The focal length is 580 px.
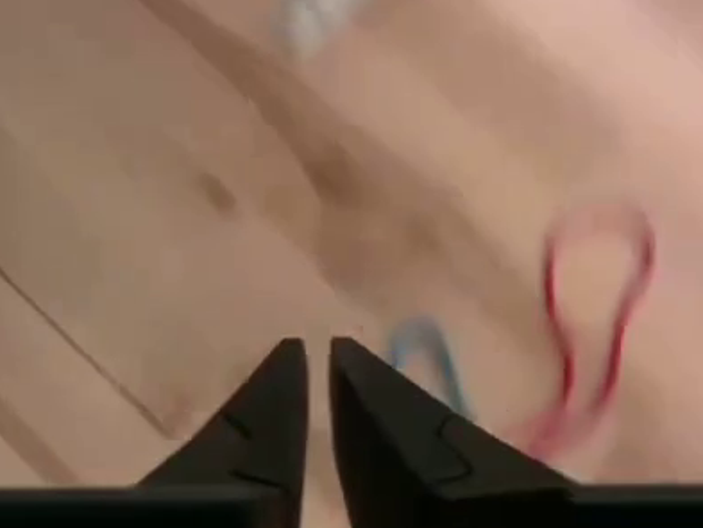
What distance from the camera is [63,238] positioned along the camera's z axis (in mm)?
218

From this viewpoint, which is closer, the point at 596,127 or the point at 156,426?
the point at 156,426

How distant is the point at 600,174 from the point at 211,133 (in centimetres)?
16.0

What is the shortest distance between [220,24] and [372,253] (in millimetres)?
113

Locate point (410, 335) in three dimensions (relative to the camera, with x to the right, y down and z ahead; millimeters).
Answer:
(22, 28, 235)

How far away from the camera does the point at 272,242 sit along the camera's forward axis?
230 mm

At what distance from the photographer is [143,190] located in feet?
0.737

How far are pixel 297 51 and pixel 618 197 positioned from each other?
5.69 inches

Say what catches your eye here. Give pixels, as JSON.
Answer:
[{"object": "red band", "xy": [603, 314]}, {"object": "blue band", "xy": [430, 351]}]

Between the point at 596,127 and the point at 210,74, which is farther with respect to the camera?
the point at 596,127

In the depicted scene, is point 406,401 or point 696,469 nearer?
point 406,401

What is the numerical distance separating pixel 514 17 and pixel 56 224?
20.8cm

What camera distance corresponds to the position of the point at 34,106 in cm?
22.1

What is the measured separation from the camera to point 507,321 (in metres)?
0.241

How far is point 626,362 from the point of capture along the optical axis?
0.247 metres

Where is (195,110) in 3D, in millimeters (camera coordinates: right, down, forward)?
(-64, -63, 231)

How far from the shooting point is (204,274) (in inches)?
8.86

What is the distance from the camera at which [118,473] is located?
0.212 m
